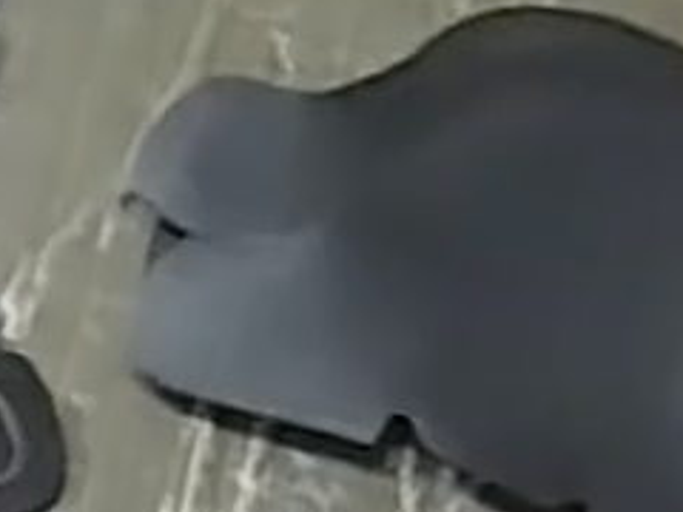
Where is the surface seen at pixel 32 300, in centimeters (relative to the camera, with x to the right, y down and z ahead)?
(-5.6, 0.8, 38.4)

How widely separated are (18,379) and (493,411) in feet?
0.277

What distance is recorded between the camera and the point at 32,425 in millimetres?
370

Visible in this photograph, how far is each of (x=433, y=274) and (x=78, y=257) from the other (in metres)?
0.065

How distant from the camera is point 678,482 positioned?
0.374 meters

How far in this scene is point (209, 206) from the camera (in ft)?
1.276

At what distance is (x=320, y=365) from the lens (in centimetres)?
38.0

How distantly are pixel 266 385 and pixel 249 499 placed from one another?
0.021 m

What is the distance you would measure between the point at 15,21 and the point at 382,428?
0.358 ft

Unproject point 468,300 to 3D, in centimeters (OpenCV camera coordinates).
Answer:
(2.3, 0.8, 38.5)

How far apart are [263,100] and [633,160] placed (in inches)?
2.71

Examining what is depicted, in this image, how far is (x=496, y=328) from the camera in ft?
1.255

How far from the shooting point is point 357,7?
421 mm

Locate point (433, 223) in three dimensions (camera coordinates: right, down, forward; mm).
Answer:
(17, -6, 390)

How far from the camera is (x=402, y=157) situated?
39.5 cm

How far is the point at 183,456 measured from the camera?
37.5 centimetres

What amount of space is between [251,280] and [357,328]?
2.1 cm

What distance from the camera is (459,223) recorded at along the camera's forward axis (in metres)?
0.390
